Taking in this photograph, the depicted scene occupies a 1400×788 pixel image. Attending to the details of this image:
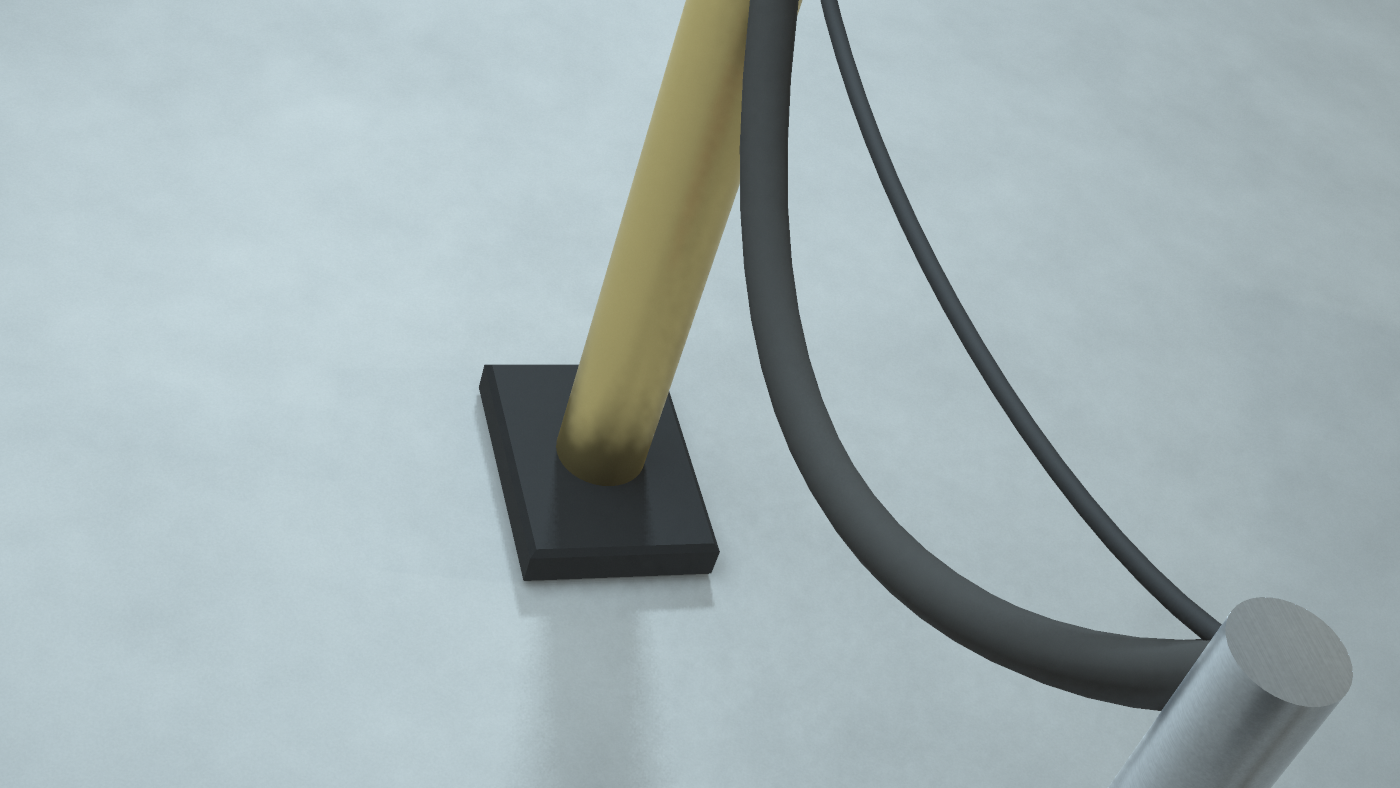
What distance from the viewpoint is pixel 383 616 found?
1.970 ft

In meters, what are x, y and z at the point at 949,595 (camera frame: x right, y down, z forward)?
(0.051, 0.041, 0.408)

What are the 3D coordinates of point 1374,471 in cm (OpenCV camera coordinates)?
(25.7, 3.0, 76.3)

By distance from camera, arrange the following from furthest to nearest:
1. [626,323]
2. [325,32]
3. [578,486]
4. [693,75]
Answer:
[325,32] > [578,486] > [626,323] > [693,75]

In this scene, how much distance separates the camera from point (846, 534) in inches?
17.81

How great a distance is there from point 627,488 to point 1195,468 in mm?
228

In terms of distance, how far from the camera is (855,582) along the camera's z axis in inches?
25.88

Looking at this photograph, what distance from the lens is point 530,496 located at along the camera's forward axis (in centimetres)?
62.8

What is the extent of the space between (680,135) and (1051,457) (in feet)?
0.652

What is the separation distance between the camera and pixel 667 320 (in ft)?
1.931

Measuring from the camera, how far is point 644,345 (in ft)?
1.952

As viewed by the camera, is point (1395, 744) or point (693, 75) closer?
point (693, 75)

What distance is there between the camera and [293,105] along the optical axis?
755mm

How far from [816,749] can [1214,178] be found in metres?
0.386

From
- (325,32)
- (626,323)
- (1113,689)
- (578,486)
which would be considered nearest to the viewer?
(1113,689)

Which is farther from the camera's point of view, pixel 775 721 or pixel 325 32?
pixel 325 32

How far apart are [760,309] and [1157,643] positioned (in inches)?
7.31

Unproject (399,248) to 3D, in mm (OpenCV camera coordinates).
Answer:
(-107, -52, 714)

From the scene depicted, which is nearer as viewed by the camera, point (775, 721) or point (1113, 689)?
point (1113, 689)

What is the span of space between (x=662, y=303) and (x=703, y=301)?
153 mm

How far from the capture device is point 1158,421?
0.752 metres

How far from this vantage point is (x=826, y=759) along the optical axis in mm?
604

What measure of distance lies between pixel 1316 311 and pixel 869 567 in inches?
17.61
